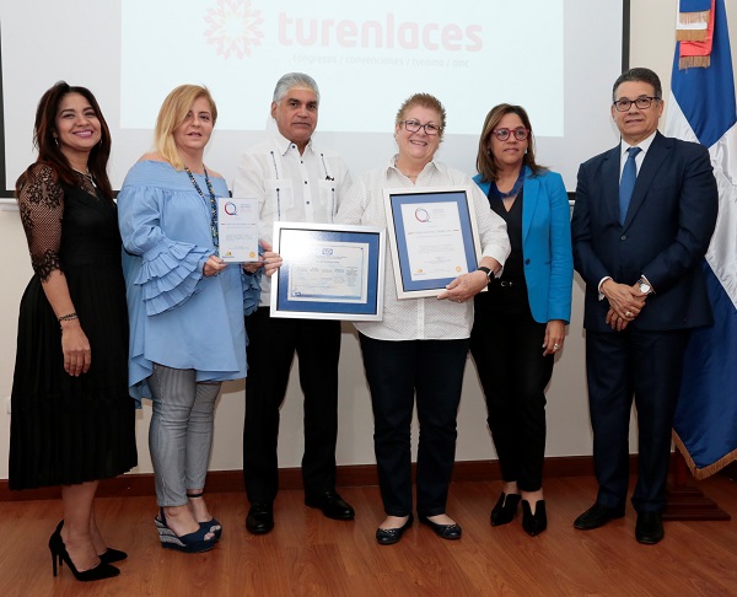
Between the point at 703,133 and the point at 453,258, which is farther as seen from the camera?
the point at 703,133

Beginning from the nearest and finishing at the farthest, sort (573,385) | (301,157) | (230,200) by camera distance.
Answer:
(230,200)
(301,157)
(573,385)

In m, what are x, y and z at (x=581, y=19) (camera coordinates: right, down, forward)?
(1.09, -1.43, 3.62)

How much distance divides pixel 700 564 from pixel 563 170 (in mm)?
1976

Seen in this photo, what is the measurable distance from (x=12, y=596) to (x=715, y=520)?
2771mm

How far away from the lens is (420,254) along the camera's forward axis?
8.58 ft

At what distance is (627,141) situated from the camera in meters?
2.89

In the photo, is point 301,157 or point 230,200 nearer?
point 230,200

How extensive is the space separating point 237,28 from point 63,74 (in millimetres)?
826

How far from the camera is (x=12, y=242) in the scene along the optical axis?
334 centimetres

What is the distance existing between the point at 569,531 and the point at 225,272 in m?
1.74

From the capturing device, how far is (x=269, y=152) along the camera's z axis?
290 centimetres

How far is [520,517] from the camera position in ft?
10.00

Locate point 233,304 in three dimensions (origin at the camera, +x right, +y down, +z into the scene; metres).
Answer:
(-0.50, 0.02, 2.64)

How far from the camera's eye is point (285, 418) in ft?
11.9

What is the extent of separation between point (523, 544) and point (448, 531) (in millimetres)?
293

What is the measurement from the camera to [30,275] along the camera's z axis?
3363mm

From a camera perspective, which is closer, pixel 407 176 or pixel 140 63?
pixel 407 176

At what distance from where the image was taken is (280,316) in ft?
8.57

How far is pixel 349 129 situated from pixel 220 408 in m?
1.53

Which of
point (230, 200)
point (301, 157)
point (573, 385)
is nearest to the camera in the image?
point (230, 200)

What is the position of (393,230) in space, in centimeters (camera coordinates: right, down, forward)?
(9, -25, 263)

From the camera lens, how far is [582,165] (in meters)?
3.04
